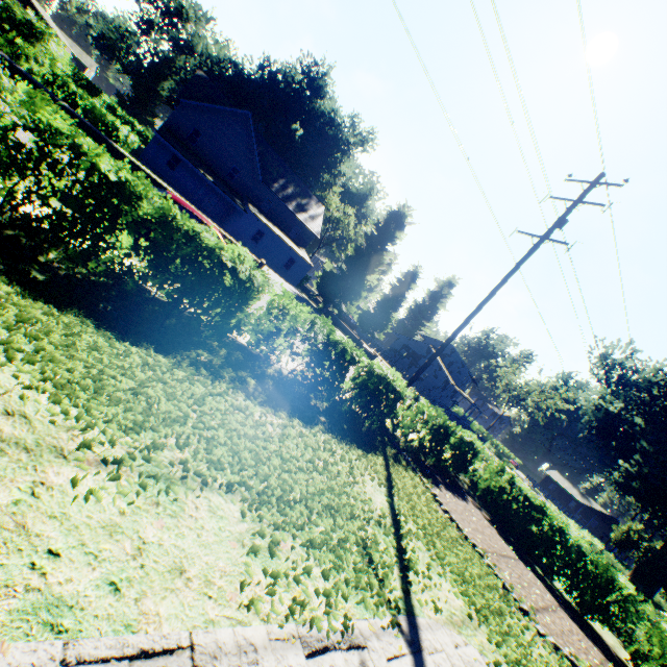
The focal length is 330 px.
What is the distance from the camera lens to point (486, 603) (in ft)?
20.1

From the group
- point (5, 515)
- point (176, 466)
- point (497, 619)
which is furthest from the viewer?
point (497, 619)

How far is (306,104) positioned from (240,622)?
2462 inches

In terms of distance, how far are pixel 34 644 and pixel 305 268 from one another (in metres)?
40.9

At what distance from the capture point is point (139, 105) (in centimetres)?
6631

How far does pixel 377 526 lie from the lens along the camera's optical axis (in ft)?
18.6

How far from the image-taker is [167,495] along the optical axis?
3.13m

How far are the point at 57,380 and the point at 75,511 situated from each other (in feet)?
4.57

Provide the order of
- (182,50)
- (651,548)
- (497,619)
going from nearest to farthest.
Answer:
(497,619) → (651,548) → (182,50)

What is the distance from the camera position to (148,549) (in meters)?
2.61

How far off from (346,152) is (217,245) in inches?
2138

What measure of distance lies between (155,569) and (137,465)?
99 cm

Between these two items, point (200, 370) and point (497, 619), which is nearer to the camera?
point (200, 370)

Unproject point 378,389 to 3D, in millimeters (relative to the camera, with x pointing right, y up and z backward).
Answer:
(1305, -1605, -9602)

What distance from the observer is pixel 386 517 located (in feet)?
20.0

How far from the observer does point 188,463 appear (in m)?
3.62

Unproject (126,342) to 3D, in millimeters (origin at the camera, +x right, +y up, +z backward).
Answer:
(-2867, -123, -4621)

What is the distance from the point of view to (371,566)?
4590 mm

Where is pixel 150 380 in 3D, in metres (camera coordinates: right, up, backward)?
(-2.36, -0.61, -4.31)

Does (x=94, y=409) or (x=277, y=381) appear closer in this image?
(x=94, y=409)

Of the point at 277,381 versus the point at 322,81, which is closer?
the point at 277,381

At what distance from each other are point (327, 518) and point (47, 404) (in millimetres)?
3576

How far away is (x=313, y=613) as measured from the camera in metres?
3.16
